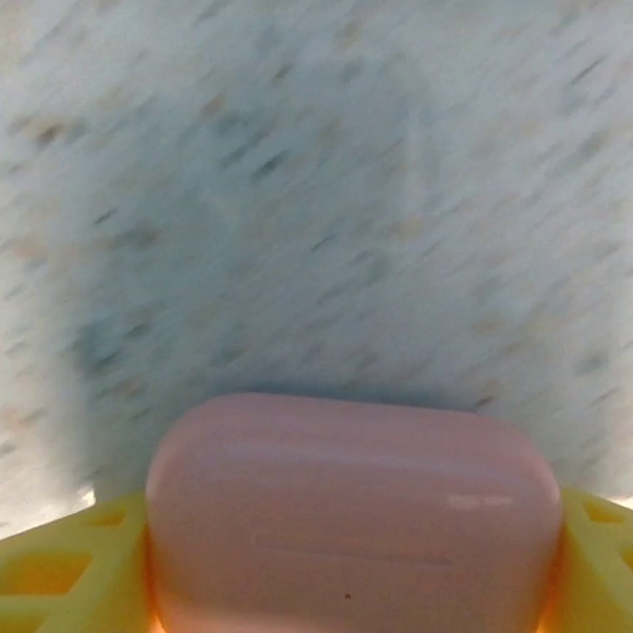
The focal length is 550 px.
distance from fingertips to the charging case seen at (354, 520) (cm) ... 2
